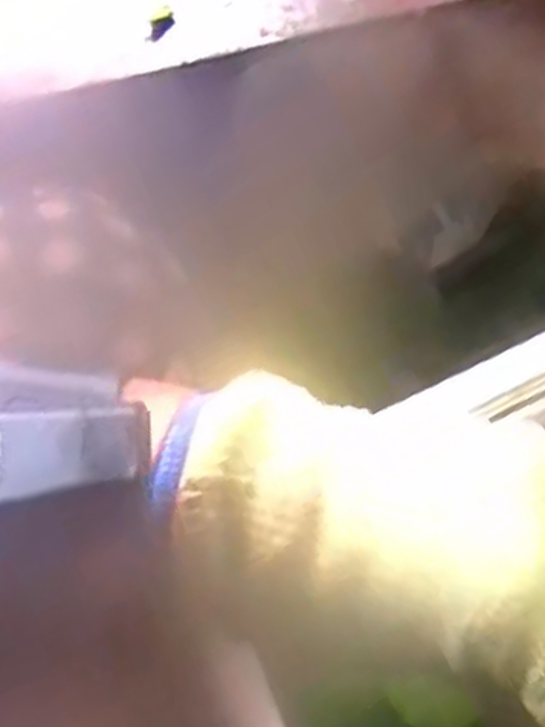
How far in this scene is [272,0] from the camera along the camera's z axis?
1.588 feet

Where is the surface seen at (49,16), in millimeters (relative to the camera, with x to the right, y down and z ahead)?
(-108, -167, 489)

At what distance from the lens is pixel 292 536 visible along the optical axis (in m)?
0.255

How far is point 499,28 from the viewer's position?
0.599 metres

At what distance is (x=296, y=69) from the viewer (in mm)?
582

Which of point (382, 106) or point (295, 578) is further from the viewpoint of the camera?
point (382, 106)

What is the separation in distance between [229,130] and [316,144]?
0.057m

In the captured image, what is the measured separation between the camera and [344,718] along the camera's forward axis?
1.666ft

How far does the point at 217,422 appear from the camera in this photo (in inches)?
10.22

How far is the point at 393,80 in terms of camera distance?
603 mm

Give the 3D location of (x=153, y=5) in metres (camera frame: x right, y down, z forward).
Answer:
(-0.058, -0.174, 0.491)

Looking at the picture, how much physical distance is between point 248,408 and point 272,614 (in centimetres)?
5.0

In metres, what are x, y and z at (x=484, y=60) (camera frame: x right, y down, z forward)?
(0.127, -0.181, 0.607)

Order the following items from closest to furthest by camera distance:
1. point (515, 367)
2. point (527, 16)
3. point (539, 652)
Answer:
point (539, 652) < point (515, 367) < point (527, 16)

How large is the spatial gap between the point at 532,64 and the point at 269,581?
1.492 ft

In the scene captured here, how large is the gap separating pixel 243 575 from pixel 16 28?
33.5cm

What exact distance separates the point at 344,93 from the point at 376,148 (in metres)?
0.043

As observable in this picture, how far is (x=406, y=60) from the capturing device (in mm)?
598

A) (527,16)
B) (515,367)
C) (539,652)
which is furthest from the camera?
(527,16)

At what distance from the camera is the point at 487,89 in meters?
0.617

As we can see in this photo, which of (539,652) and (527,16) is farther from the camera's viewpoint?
(527,16)

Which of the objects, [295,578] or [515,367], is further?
[515,367]

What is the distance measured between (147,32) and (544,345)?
0.244 metres
